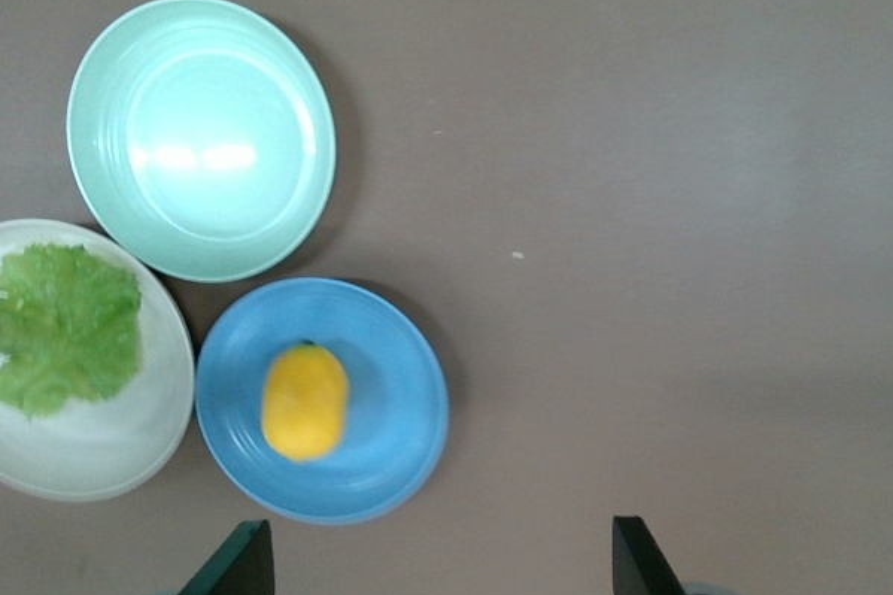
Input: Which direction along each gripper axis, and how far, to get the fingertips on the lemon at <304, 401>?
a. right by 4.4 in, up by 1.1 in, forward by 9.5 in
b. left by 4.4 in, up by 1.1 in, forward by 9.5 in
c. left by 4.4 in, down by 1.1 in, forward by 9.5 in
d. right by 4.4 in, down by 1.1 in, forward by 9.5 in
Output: c
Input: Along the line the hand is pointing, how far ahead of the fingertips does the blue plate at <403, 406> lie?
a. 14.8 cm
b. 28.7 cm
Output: b
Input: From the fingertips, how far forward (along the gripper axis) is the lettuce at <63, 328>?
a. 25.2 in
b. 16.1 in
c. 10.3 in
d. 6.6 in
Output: c
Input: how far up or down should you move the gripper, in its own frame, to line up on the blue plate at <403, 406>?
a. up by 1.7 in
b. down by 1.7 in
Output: b
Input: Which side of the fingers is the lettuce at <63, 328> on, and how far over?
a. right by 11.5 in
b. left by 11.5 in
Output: b
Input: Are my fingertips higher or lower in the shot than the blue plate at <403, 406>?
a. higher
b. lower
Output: b
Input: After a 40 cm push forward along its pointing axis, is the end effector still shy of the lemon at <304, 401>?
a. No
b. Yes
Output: a
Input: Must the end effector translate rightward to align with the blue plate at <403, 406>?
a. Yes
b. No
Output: b
